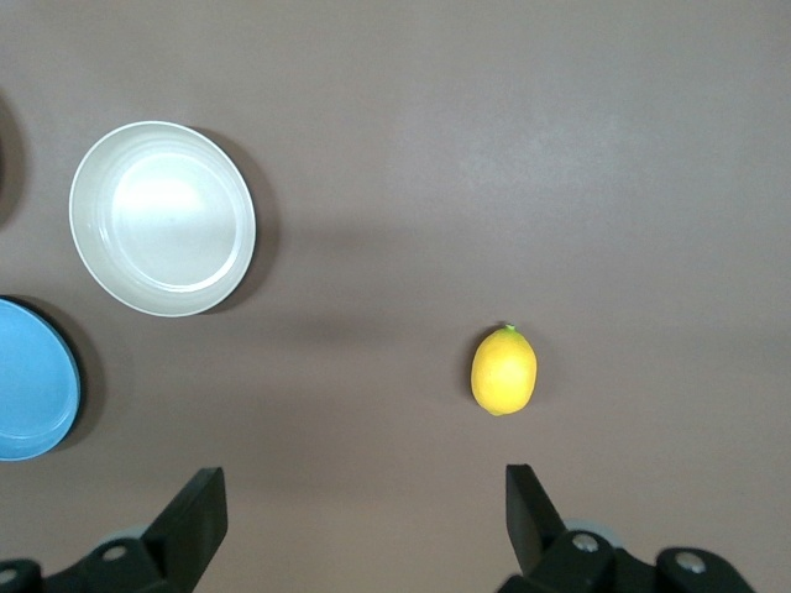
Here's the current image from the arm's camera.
The plate at column 161, row 204 is on the left or the right of the end effector? Use a full sentence. -> Horizontally, the plate at column 161, row 204 is offset from the gripper to the left.
How long is a straight line from the fingertips to the lemon at column 503, row 363, in cm? Use a full sentence. -> The lemon at column 503, row 363 is located 31.0 cm from the end effector's fingertips.
Looking at this photo, what's the depth of the plate at column 161, row 204, in cm? Use a full sentence. -> The estimated depth of the plate at column 161, row 204 from the camera is 50.0 cm.
how far is the plate at column 161, row 204 off the gripper line vertically in the hand cam
(in cm) Use a full sentence. -> In the gripper frame, the vertical correction needed to align with the plate at column 161, row 204 is 11.9 cm up.
